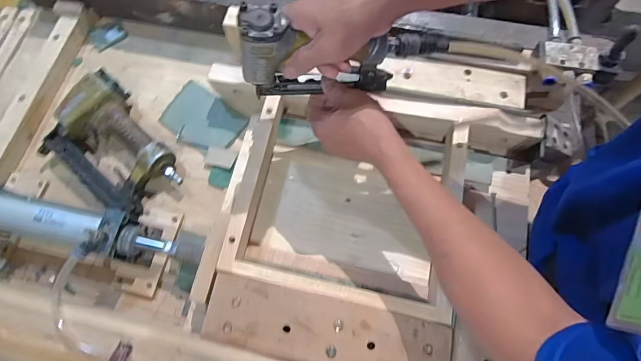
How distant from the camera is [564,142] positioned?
1.860ft

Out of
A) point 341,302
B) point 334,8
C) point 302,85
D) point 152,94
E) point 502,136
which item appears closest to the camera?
point 334,8

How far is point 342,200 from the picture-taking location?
554 mm

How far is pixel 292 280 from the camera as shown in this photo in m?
0.467

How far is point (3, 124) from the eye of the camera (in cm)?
58.6

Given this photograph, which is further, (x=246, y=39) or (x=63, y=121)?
(x=63, y=121)

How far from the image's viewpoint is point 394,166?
405 millimetres

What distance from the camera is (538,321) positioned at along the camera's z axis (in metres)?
0.307

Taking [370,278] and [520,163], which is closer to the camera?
[370,278]

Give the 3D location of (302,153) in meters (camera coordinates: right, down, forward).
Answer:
(-0.028, -0.041, 0.572)

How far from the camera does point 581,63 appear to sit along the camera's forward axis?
0.517 m

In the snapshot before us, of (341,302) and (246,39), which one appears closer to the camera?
(246,39)

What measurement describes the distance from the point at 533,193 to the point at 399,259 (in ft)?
0.766

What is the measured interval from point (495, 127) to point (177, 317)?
0.516m

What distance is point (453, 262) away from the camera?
13.64 inches

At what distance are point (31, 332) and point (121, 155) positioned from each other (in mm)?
281

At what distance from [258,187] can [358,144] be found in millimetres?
162

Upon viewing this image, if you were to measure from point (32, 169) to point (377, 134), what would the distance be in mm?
550

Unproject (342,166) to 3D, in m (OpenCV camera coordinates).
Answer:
(0.032, -0.020, 0.568)

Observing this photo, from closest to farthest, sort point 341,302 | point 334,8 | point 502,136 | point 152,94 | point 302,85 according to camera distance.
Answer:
point 334,8 → point 341,302 → point 302,85 → point 502,136 → point 152,94

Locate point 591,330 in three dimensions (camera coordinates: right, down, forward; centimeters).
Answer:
(19.9, 11.0, 28.3)

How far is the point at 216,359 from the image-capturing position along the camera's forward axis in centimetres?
41.8

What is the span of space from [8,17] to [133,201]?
1.451 metres
